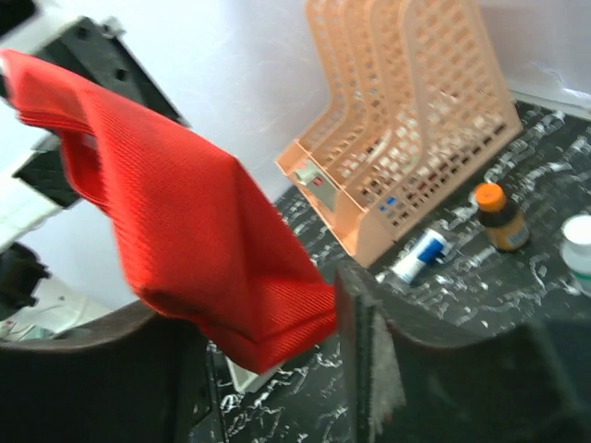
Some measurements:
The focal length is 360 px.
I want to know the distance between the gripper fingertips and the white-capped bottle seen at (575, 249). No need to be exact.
0.32 meters

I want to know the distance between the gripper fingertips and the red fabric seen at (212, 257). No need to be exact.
0.06 meters

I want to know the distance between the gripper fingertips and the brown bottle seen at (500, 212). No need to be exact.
0.35 meters

